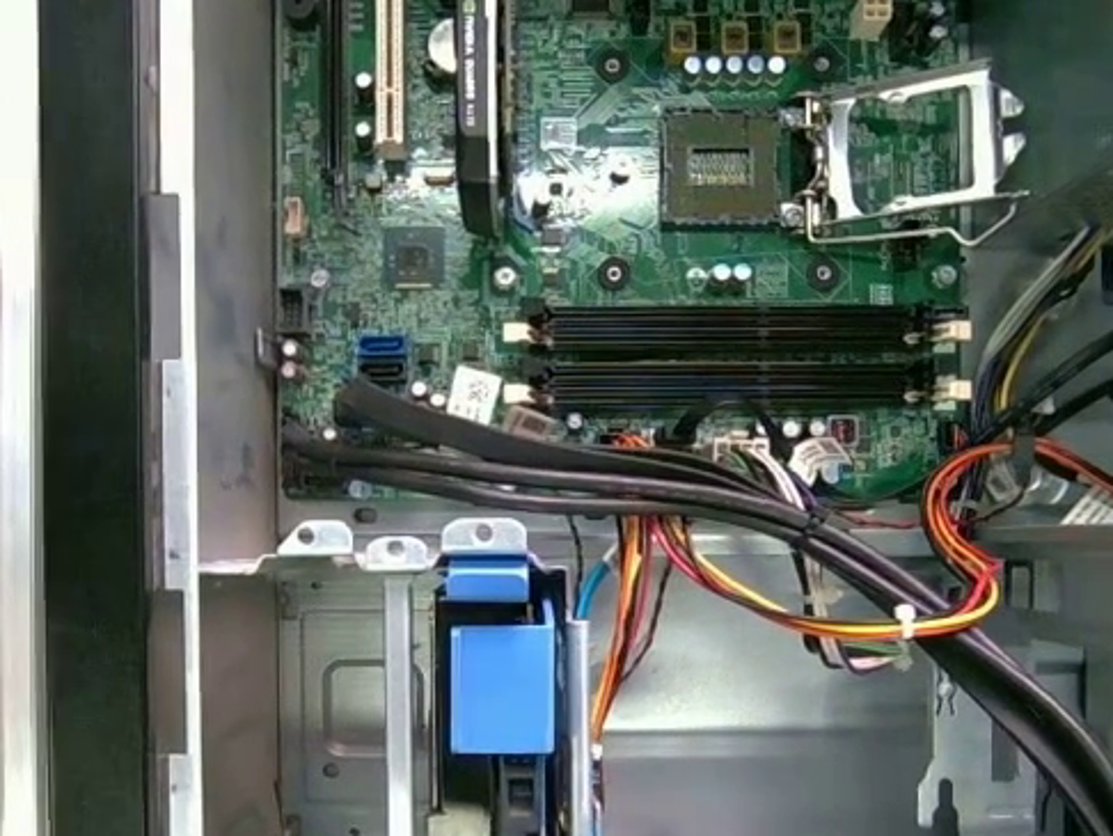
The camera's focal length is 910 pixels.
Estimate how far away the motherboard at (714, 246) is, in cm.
32.5
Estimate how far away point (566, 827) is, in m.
0.197
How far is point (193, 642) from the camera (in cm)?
17.5
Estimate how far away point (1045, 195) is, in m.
0.286
